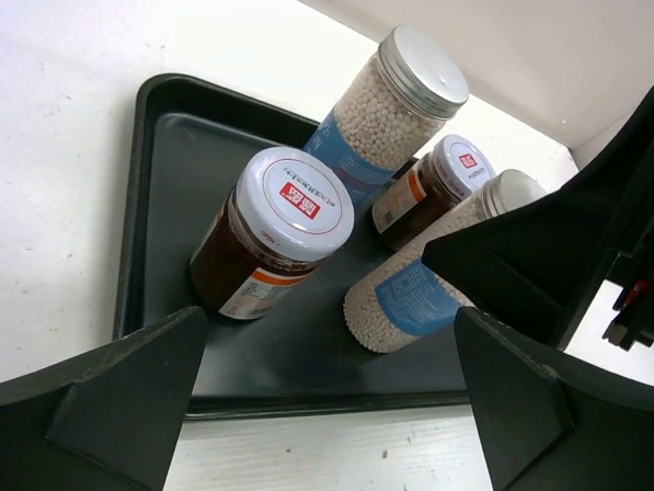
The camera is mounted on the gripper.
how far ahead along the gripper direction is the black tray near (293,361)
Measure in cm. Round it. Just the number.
5
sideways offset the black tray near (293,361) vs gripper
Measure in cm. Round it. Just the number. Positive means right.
-3
